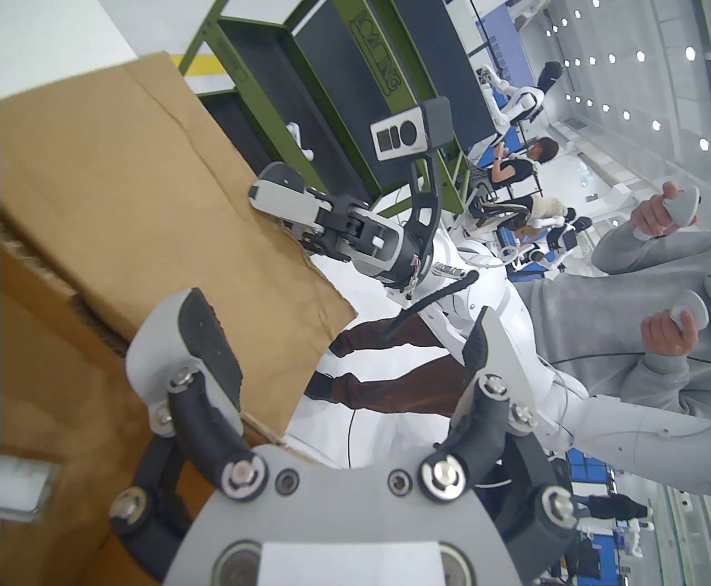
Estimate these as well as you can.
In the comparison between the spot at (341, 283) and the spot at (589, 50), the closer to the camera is the spot at (341, 283).
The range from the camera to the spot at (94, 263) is 122 millimetres.
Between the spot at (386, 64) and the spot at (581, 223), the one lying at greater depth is the spot at (581, 223).
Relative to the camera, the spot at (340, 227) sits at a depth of 191 millimetres.
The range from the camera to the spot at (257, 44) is 751 millimetres.
